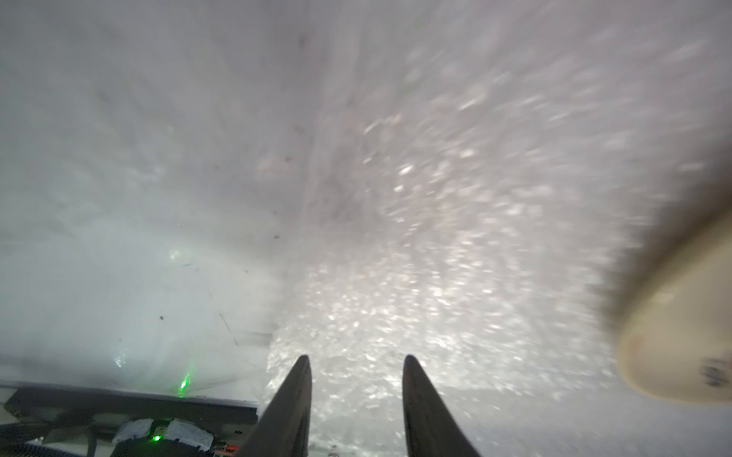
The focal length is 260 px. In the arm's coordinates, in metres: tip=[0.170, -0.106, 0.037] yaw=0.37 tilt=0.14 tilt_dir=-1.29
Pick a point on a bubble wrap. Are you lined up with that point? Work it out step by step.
Bubble wrap: pixel (522, 153)
Where the gripper would land: (363, 314)
Gap right in the image ≈ 0.045 m
Gap up in the image ≈ 0.069 m
Image right, in the arm's axes = (cos(yaw), sin(yaw)) = (cos(0.37), sin(0.37)) = (0.932, 0.362)
Image up, in the arm's axes = (-sin(yaw), cos(yaw)) = (-0.362, 0.932)
Move = gap right × image right + gap up × image up = 0.045 × (0.932, 0.362) + 0.069 × (-0.362, 0.932) = (0.017, 0.081) m
Target = tip + move = (0.170, -0.106) + (0.017, 0.081) = (0.187, -0.025) m
Distance to move = √(0.017² + 0.081²) = 0.083 m
Lined up (within 0.02 m)? 0.083 ≥ 0.02, so no
